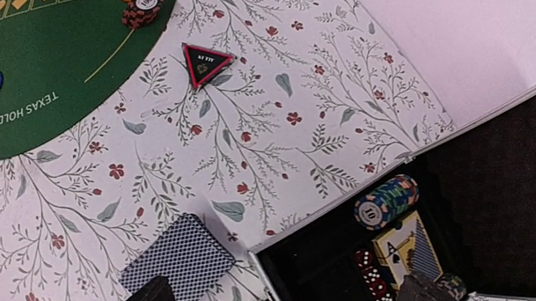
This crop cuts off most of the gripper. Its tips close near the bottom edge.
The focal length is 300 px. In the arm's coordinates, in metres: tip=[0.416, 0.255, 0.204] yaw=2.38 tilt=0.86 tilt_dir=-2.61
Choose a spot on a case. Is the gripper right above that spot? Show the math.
Case: pixel (489, 206)
Going straight down, the gripper lands at: (230, 268)
Offset right in the image: about 0.236 m
Offset up in the image: about 0.037 m
Image right, in the arm's axes = (cos(yaw), sin(yaw)) = (cos(2.38), sin(2.38)) = (-0.724, 0.690)
Image up, in the arm's axes = (-sin(yaw), cos(yaw)) = (-0.690, -0.724)
Move = offset right * image right + offset up * image up = 0.236 * (-0.724, 0.690) + 0.037 * (-0.690, -0.724) = (-0.196, 0.136) m
New position = tip + move = (0.416, 0.255) + (-0.196, 0.136) = (0.220, 0.391) m
Distance to move = sqrt((-0.196)^2 + 0.136^2) = 0.239 m
Lined up (within 0.02 m)? 0.239 >= 0.02, so no
